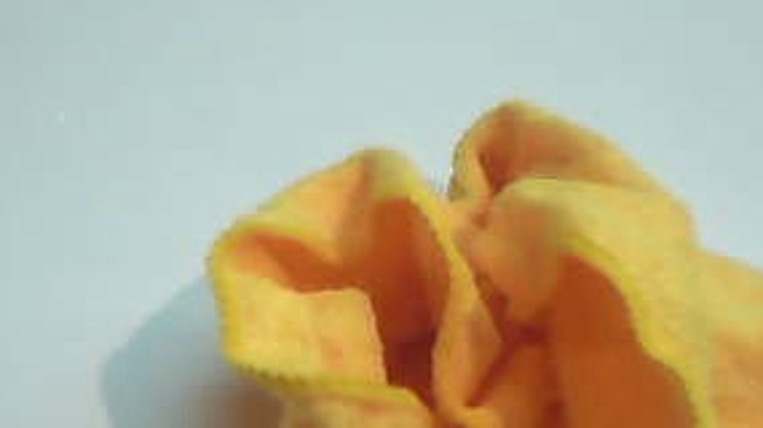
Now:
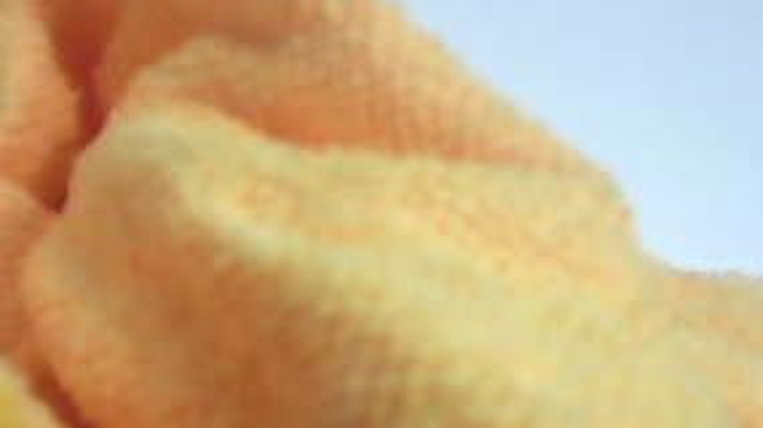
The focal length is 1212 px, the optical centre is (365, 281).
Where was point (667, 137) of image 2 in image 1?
out of view
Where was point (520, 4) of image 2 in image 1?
[705, 150]
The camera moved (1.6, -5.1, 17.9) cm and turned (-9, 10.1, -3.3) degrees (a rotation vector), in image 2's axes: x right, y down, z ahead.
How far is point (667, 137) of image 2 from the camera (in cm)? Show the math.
In image 1: out of view, so can't triangulate
Estimated depth ≈ 23.4 cm
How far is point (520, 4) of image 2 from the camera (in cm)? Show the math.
In image 1: (705, 150)
Lens distortion: small
With the camera's turn undone = (705, 150) rotated by (9, -10.1, 3.3) degrees = (502, -26)
Shift in y = -26 - 4 = -30 px
Pixels from centre = -26 - 281 = -307 px
Depth = (focal length · move down - pixels from centre · move ahead) / shift = (1212 · (-5.1) - (-307) · 17.9) / (-30) = (-6181.2 - (-5495.3)) / (-30) = -685.9 / (-30) = 22.9 cm
